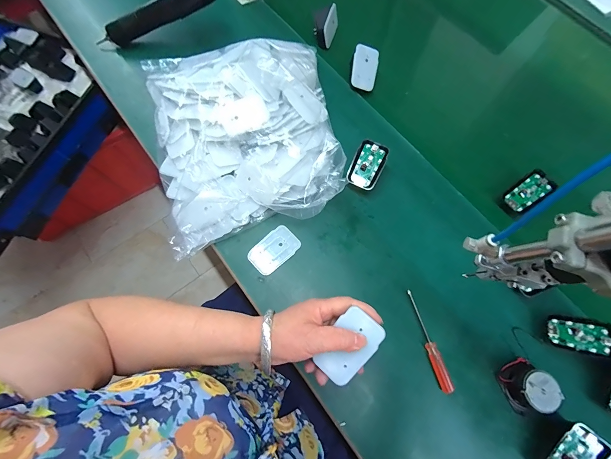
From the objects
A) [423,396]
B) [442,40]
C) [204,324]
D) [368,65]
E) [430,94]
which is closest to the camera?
[204,324]

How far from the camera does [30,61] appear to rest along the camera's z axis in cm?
82.4

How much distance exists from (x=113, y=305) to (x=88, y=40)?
0.484m

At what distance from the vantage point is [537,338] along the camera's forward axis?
1.251 feet

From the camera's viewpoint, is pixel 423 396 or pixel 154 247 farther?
pixel 154 247

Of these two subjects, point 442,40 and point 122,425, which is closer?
point 122,425

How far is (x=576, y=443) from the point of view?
0.323 metres

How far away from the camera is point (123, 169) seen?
3.492 feet

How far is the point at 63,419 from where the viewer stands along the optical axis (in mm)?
183

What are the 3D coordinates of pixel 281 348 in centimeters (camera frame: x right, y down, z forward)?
(-2.3, 11.3, 27.5)

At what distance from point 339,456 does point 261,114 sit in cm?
53.9

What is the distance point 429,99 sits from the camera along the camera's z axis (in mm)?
1199

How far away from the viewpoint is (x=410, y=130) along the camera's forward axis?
131.9 centimetres

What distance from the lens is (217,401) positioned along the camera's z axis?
267mm

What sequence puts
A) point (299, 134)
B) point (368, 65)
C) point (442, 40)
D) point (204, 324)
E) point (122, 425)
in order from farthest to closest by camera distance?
1. point (442, 40)
2. point (368, 65)
3. point (299, 134)
4. point (204, 324)
5. point (122, 425)

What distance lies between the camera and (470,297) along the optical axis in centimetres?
39.1

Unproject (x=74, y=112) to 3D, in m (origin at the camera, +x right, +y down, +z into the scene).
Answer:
(-0.594, -0.302, 0.743)

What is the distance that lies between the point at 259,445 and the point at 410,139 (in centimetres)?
134.1

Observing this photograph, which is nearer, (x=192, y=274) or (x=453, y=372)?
(x=453, y=372)

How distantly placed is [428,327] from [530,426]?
155 mm

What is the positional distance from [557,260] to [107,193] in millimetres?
1323

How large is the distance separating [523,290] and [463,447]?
211 millimetres

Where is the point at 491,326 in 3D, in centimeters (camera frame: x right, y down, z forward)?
(25.0, 13.0, 38.7)
